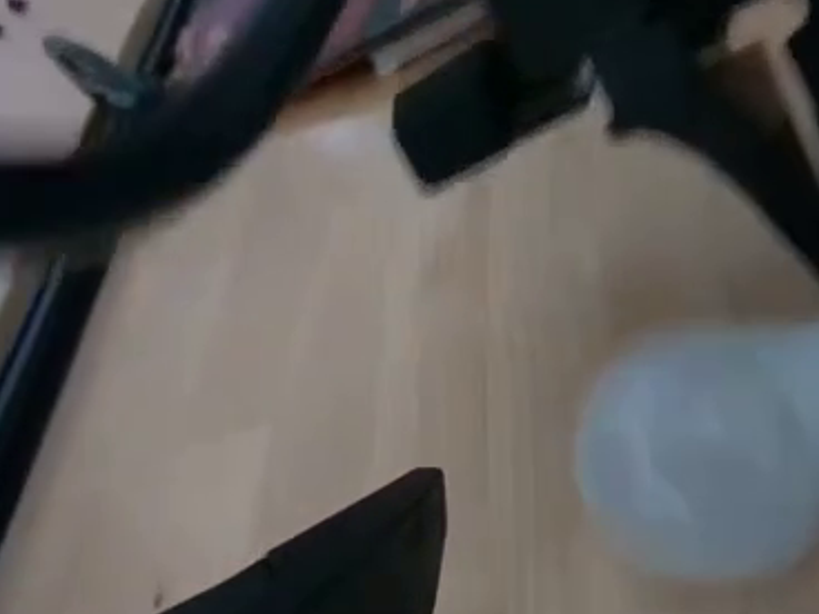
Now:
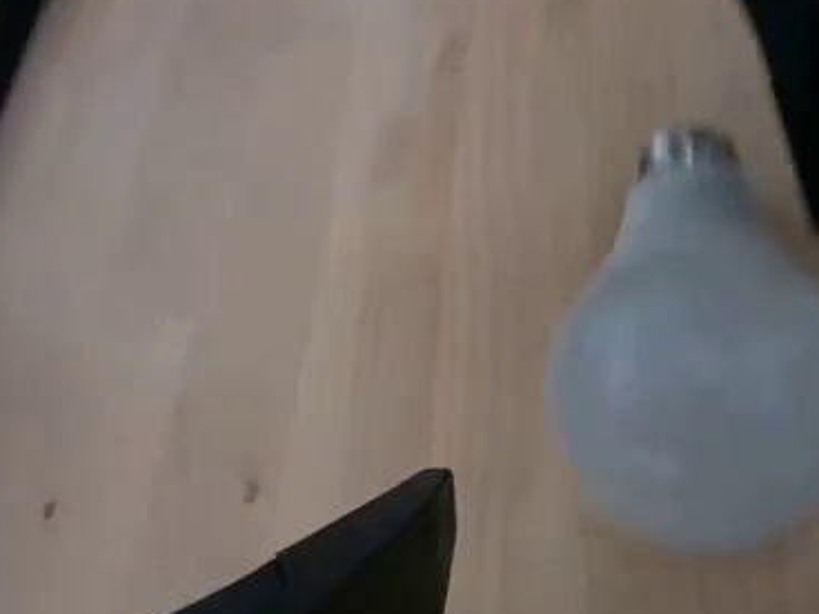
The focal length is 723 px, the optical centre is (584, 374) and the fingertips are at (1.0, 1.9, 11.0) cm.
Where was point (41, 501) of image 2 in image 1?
[150, 592]
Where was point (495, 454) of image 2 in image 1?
[543, 527]
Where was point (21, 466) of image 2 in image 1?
[129, 562]
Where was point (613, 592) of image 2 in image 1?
out of view
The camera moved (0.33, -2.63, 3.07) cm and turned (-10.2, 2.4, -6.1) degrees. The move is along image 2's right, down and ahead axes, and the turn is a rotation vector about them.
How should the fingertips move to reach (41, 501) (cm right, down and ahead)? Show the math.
Match in image 1: (150, 592)
Lens distortion: small
Without the rotation = (150, 592) rotated by (10.2, -2.4, 6.1) degrees = (108, 414)
Parallax in y = 414 − 501 = -87 px
Pixels from centre = 414 − 374 = 40 px
Depth = (focal length × move down − pixels from centre × move ahead) / parallax = (723 × (-2.63) − 40 × 3.07) / (-87) = (-1901.49 − 122.8) / (-87) = -2024.29 / (-87) = 23.3 cm
Right of the camera ≈ -17.8 cm
Down from the camera ≈ 4.1 cm
Offset = (right, down, depth) − fingertips = (-17.8, 4.1, 23.3) − (1.0, 1.9, 11.0) = (-18.8, 2.2, 12.3) cm
Is that point where the fingertips would close? no
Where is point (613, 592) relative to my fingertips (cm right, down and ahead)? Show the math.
Match in image 1: out of view, so can't triangulate
Depth ≈ 17.5 cm
Right of the camera = (x − centre x) × depth / focal length = (613 − 584) × 17.5 / 723 = 0.7 cm
Down from the camera = (y − centre y) × depth / focal length = (592 − 374) × 17.5 / 723 = 5.3 cm
Offset = (right, down, depth) − fingertips = (0.7, 5.3, 17.5) − (1.0, 1.9, 11.0) = (-0.3, 3.4, 6.5) cm
Is that point where the fingertips would close? no
